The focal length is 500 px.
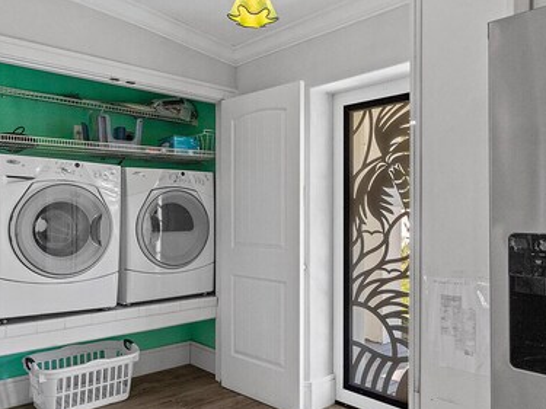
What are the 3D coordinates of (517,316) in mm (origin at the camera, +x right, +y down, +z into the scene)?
(605, 277, 1204)

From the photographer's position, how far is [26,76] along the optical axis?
3.20 m

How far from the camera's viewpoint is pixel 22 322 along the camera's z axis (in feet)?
8.76

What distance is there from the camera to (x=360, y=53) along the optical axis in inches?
112

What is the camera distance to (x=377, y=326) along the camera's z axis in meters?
2.96

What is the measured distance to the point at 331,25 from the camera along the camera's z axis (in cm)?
298

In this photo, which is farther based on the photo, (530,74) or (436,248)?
(436,248)

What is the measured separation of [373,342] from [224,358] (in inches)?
41.8

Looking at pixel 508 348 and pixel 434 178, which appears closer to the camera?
pixel 508 348

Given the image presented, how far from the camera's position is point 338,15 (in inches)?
115

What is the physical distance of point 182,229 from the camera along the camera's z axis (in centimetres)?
341

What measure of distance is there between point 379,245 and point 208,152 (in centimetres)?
142

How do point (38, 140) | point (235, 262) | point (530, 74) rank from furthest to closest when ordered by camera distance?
point (235, 262) → point (38, 140) → point (530, 74)

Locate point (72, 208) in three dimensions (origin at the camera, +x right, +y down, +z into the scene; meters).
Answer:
(-1.15, 0.03, 2.89)

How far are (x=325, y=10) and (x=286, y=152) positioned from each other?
33.6 inches

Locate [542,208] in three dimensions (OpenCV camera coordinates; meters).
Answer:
(0.64, 0.01, 1.16)

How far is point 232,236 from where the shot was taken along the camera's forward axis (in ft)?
11.1

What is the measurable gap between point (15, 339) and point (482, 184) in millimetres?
2398

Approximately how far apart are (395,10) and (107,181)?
189 centimetres

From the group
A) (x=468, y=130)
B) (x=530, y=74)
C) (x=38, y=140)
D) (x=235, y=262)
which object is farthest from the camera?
(x=235, y=262)

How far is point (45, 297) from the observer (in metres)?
2.74

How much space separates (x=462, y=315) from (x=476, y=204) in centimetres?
34

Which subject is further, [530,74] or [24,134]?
[24,134]
